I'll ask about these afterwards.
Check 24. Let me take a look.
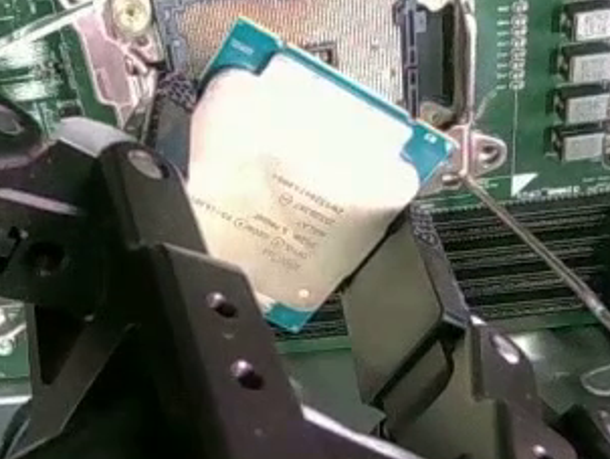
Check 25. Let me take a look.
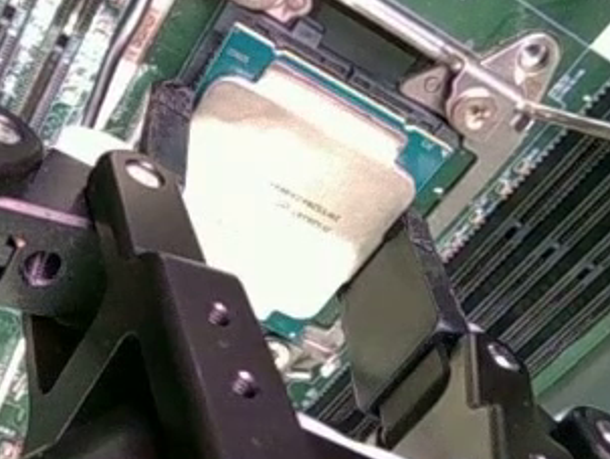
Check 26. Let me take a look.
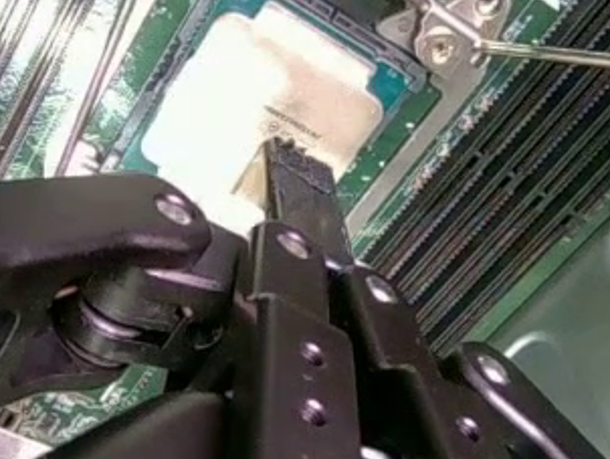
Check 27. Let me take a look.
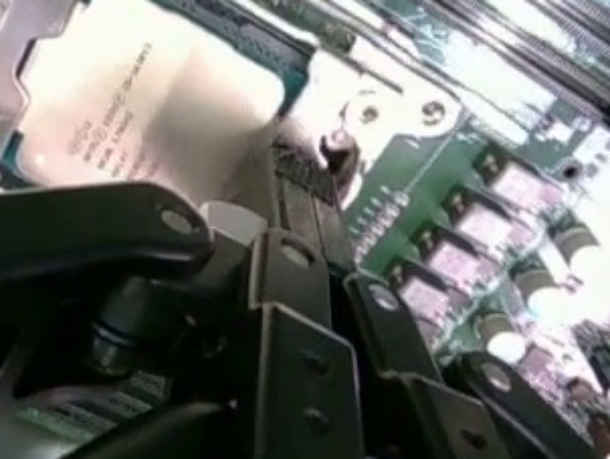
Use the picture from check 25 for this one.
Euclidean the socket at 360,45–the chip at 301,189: 28 mm.
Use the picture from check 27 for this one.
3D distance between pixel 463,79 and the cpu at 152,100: 59 mm.
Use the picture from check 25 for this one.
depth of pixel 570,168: 163 mm.
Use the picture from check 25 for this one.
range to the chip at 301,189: 150 mm.
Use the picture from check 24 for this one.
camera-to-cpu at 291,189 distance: 149 mm.
